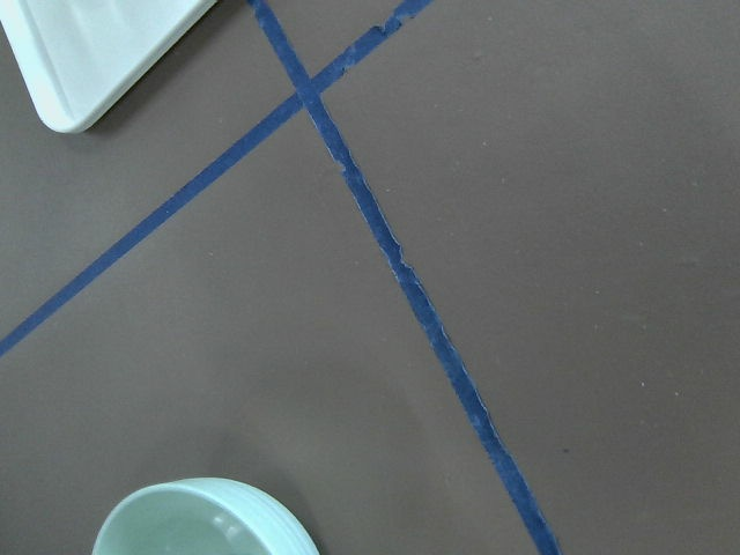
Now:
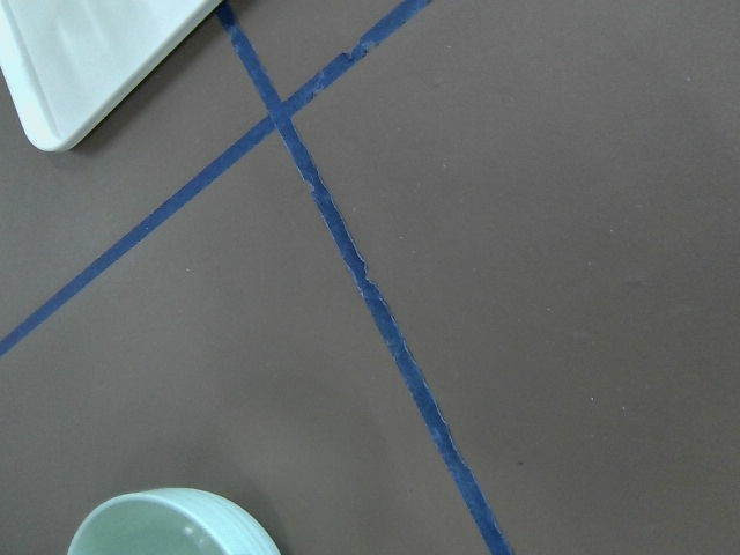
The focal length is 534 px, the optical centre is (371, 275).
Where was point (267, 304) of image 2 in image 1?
[296, 289]
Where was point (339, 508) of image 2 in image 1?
[373, 497]
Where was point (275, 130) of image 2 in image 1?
[303, 107]
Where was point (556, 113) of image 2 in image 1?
[606, 87]
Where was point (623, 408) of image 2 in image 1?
[676, 394]
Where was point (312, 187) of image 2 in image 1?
[343, 168]
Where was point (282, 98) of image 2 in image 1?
[310, 75]
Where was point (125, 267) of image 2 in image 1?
[144, 252]
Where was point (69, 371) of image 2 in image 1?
[87, 359]
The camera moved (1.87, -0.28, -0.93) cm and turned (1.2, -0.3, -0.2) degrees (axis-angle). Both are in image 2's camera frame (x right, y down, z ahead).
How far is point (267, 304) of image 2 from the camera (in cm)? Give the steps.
In image 1: (296, 289)
Lens distortion: small
Corrected for the turn = (296, 289) rotated by (-1.2, 0.3, 0.2) degrees = (299, 300)
Parallax in x = 299 - 267 = 32 px
Pixels from centre = 299 - 371 = -72 px
Depth = (focal length * move right - pixels from centre * move ahead) / parallax = (534 * 1.87 - (-72) * (-0.93)) / 32 = (998.58 - 66.96) / 32 = 931.62 / 32 = 29.1 cm
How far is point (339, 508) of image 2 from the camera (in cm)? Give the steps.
In image 1: (373, 497)
Lens distortion: small
Corrected for the turn = (373, 497) rotated by (-1.2, 0.3, 0.2) degrees = (375, 510)
Parallax in x = 375 - 339 = 36 px
Pixels from centre = 375 - 371 = 4 px
Depth = (focal length * move right - pixels from centre * move ahead) / parallax = (534 * 1.87 - 4 * (-0.93)) / 36 = (998.58 - (-3.72)) / 36 = 1002.3 / 36 = 27.8 cm
